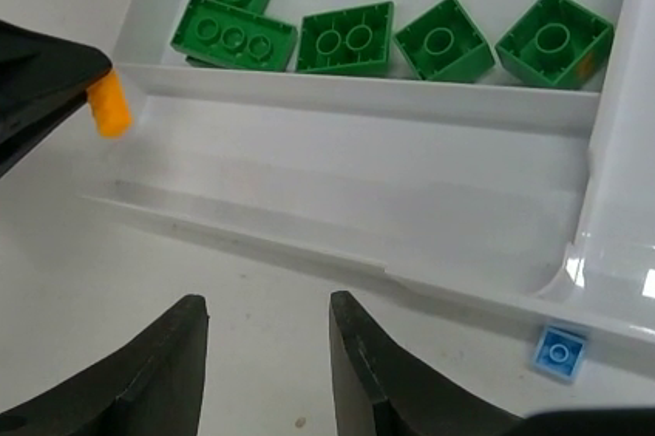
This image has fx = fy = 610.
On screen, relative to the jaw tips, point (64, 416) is lower.
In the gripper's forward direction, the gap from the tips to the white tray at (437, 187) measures 106 millimeters.
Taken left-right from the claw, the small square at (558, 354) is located 108 millimeters to the right.
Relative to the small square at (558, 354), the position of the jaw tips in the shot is higher.
